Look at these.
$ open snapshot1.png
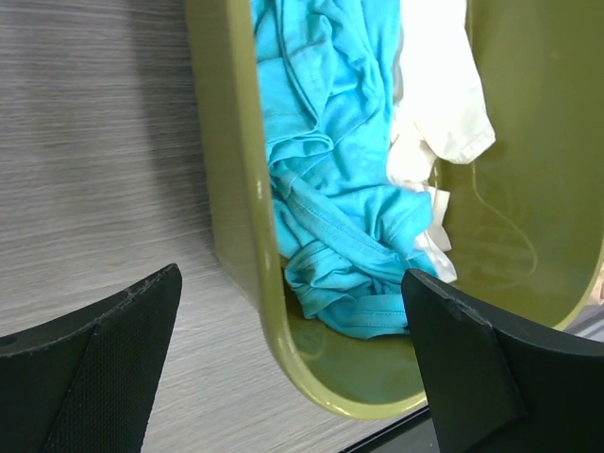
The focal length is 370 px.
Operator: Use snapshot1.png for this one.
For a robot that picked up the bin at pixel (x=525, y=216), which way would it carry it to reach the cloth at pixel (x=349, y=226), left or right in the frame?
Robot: Left
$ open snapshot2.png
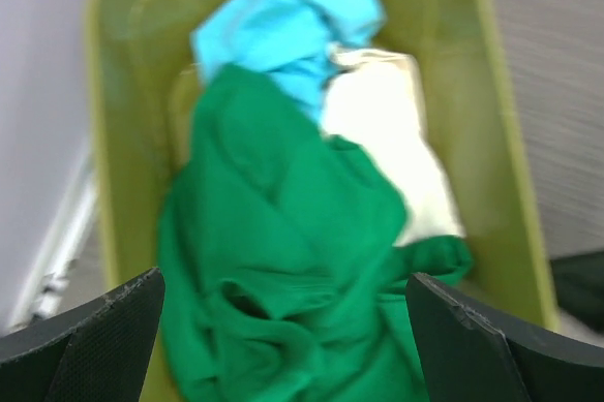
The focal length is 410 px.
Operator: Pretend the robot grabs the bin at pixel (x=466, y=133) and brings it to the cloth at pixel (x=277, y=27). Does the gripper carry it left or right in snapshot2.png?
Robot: Left
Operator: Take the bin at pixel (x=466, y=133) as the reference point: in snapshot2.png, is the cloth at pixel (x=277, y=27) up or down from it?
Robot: Up
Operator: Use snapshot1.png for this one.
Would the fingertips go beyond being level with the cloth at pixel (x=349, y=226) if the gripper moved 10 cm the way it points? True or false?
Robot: True
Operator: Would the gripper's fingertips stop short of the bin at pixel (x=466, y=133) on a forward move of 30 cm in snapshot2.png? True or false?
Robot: False
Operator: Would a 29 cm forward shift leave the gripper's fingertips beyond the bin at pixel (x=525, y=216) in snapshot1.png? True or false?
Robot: True
